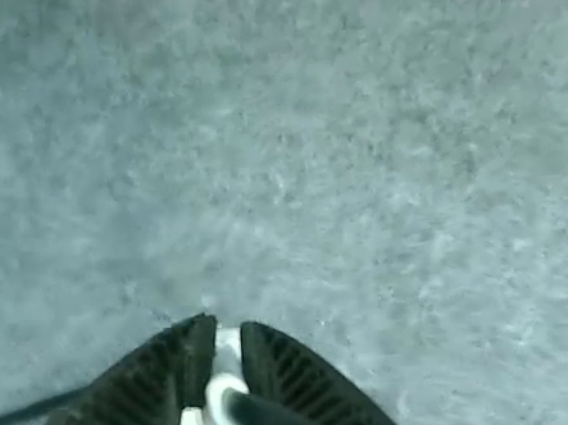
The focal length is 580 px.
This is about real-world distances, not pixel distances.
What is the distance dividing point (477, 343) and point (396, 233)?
0.153ft

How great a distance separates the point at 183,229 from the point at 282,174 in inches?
1.57

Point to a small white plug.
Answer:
[208,410]

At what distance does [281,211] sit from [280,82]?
0.044 m

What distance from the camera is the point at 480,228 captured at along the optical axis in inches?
7.66

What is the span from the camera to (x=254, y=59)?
19.5cm

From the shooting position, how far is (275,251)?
20.1cm

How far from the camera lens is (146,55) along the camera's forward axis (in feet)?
0.648

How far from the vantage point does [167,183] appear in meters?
0.201

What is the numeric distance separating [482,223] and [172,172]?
0.350 ft

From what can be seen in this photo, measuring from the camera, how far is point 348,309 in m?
0.201

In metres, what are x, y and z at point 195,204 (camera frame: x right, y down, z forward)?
(-0.031, -0.003, 0.201)

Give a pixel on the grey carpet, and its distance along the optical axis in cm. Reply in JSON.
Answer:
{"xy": [419, 110], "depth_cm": 19.2}

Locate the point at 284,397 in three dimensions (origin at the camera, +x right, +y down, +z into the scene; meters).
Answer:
(0.000, 0.034, 0.105)

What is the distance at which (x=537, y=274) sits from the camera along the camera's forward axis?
0.194 metres

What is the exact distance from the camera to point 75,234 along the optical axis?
20.6 cm
